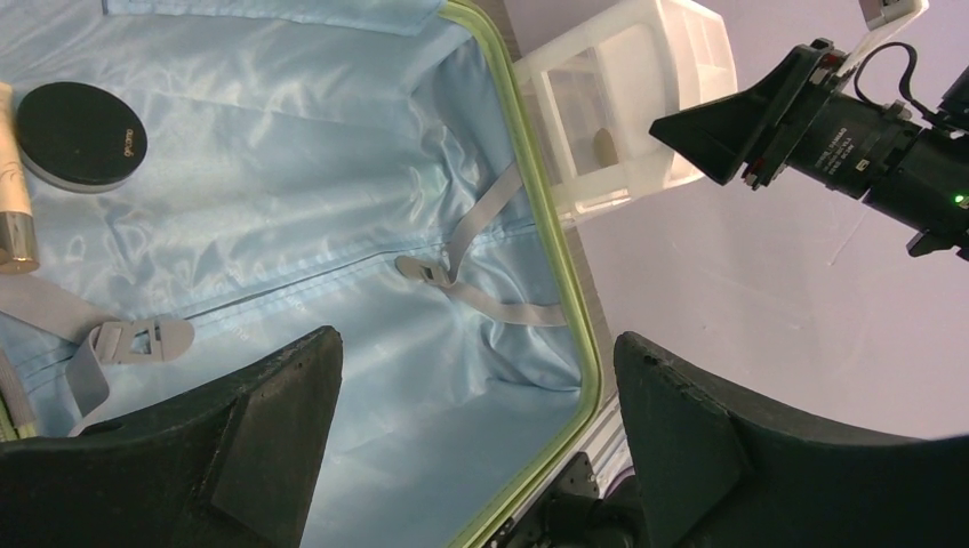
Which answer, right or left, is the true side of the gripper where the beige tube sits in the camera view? left
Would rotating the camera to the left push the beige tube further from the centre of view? no
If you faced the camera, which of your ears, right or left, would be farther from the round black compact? left
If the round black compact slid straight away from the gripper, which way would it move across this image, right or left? left
